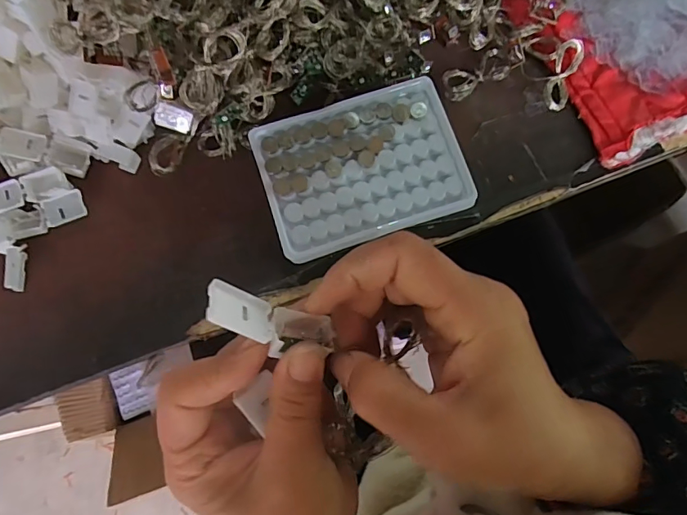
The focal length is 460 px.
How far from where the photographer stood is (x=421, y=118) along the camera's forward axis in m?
0.31

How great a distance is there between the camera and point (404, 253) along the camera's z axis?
0.559 ft

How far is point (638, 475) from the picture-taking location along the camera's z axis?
19.6 cm

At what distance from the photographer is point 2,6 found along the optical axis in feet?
0.90

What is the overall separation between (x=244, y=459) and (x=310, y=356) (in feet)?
0.19

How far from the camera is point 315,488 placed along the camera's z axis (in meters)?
0.19

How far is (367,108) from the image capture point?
0.32m

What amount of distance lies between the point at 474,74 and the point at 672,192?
62.4 centimetres

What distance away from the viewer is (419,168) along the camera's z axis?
307 mm

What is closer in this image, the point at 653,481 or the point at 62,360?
the point at 653,481

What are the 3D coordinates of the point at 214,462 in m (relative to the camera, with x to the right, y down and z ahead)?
(-0.053, 0.085, 0.193)

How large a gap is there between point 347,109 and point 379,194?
0.07 meters

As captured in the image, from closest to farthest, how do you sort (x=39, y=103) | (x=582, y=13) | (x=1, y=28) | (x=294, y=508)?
(x=294, y=508) < (x=1, y=28) < (x=39, y=103) < (x=582, y=13)

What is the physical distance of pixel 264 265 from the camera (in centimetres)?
33.9

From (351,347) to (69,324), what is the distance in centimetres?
22.2

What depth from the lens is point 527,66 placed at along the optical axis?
0.35m

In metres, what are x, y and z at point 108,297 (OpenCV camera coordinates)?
(-0.160, 0.027, 0.316)

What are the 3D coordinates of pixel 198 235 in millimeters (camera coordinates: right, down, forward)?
(-104, -15, 331)

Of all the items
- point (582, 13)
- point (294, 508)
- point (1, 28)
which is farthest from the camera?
point (582, 13)

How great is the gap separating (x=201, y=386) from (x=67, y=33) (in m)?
0.24

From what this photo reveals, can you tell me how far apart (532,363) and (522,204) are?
0.565ft

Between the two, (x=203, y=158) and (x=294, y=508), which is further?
(x=203, y=158)

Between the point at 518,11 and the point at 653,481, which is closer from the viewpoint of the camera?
the point at 653,481
